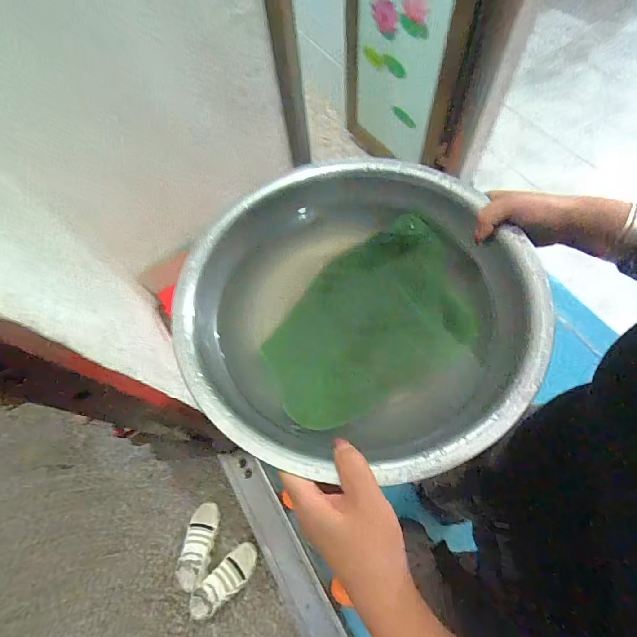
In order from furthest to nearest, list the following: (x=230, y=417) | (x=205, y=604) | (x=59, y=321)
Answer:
(x=205, y=604)
(x=59, y=321)
(x=230, y=417)

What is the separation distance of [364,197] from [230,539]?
1.16 metres

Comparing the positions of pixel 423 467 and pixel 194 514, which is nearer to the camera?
pixel 423 467

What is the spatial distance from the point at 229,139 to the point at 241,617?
4.439 feet

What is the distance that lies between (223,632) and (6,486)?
3.138 ft

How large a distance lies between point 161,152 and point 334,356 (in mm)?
722

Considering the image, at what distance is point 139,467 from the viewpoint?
4.215 feet

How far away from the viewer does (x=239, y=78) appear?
77.1 cm

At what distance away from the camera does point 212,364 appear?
35.4cm

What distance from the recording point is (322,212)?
1.499ft

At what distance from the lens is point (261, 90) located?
822mm

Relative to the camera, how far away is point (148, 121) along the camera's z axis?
0.78 meters

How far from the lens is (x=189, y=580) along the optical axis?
1075 mm

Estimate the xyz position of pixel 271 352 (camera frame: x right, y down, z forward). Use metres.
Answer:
(-0.053, 0.038, 0.405)

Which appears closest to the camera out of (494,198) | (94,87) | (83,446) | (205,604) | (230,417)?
(230,417)

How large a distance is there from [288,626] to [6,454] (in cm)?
118.6

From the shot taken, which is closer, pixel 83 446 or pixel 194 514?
pixel 194 514

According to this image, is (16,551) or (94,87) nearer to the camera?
(94,87)

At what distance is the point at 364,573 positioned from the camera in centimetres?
24.0

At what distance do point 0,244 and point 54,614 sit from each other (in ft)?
4.32

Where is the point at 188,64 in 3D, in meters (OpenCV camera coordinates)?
(-0.253, -0.496, 0.704)

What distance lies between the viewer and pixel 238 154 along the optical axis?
0.95 meters

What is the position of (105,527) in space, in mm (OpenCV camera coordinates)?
(-717, 703, 1216)
